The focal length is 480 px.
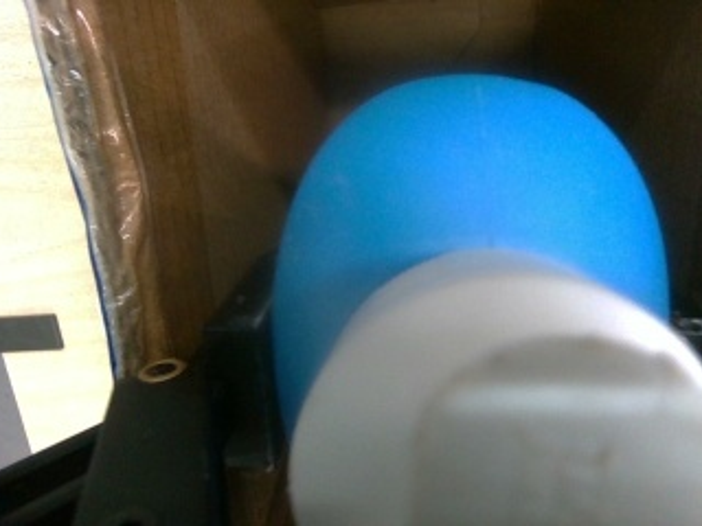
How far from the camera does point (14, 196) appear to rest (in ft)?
0.839

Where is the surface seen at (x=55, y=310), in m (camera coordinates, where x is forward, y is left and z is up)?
(0.270, 0.159, -0.025)

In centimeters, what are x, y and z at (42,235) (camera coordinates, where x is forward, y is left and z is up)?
(26.0, 15.9, 1.4)

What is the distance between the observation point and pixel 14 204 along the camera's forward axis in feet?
0.843

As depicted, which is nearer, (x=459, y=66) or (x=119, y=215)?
(x=119, y=215)

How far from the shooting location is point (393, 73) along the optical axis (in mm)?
202

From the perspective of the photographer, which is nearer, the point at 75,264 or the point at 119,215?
the point at 119,215

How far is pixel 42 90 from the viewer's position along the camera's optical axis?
0.240 metres

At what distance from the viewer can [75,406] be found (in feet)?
0.936

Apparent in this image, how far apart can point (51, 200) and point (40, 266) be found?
37 mm

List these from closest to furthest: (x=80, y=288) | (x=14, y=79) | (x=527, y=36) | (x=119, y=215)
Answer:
(x=119, y=215)
(x=527, y=36)
(x=14, y=79)
(x=80, y=288)

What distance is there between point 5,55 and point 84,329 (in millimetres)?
140

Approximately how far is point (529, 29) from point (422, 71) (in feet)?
0.156

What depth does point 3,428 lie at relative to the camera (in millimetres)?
298

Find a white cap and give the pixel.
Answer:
[512, 404]

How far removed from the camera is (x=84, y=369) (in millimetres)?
278

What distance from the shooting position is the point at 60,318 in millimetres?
271
